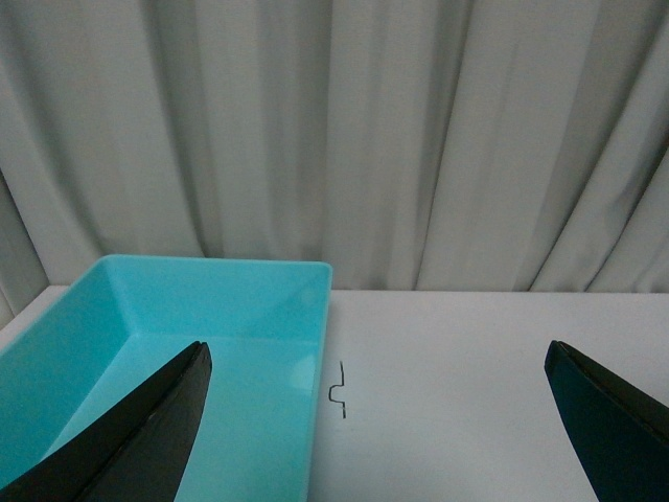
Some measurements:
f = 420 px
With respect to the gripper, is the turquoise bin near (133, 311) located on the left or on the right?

left

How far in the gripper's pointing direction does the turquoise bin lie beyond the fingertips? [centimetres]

29.6

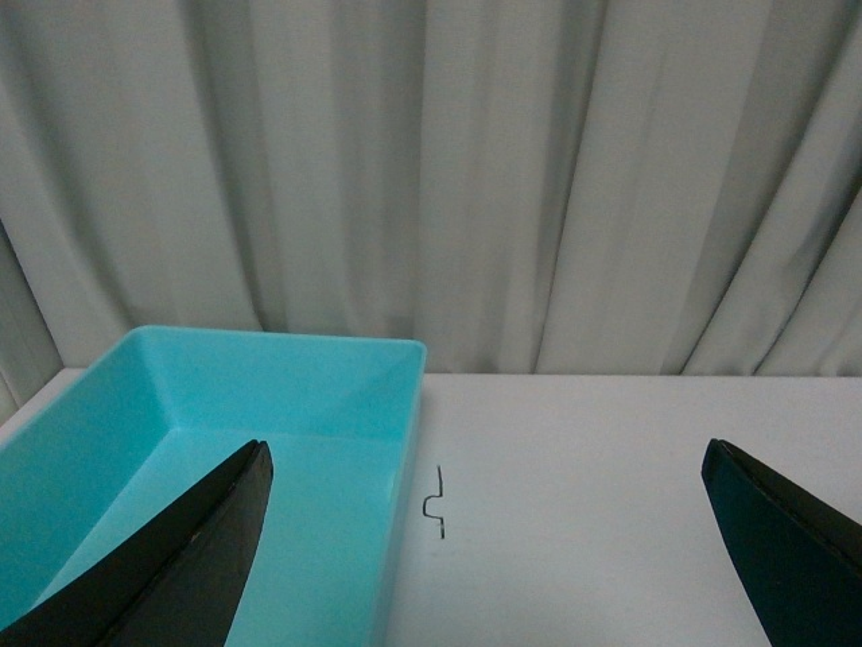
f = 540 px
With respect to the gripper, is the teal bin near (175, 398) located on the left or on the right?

left

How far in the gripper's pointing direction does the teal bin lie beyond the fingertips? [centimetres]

29.6

